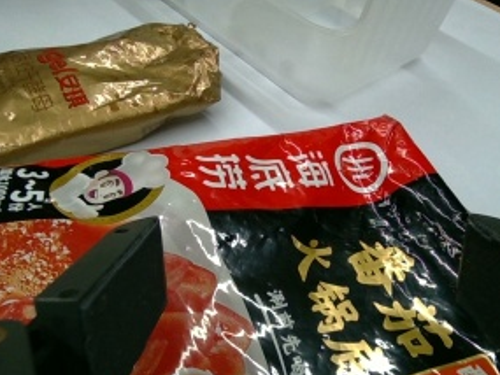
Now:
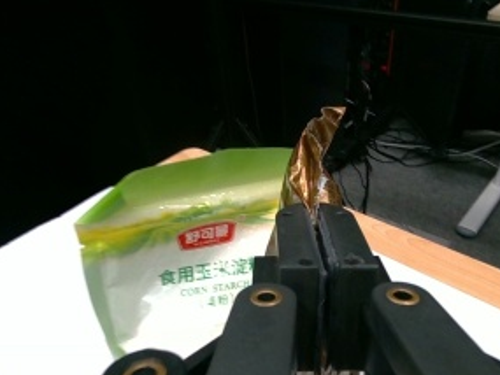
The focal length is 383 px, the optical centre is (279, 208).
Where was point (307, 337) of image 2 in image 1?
on the gripper
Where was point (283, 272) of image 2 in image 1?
on the gripper
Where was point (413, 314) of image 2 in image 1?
on the gripper
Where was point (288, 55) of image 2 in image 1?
out of view
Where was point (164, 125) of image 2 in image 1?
out of view
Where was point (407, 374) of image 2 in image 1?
on the gripper
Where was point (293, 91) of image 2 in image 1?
out of view
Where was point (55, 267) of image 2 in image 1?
out of view
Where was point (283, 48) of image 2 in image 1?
out of view
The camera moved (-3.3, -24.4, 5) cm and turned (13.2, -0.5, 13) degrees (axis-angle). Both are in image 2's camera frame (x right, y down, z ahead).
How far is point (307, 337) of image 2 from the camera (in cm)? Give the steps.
Same point in image 1: it moves with the camera, so can't triangulate
Depth: about 8.0 cm
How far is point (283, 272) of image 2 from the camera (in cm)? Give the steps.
Same point in image 1: it moves with the camera, so can't triangulate
Depth: about 7.7 cm
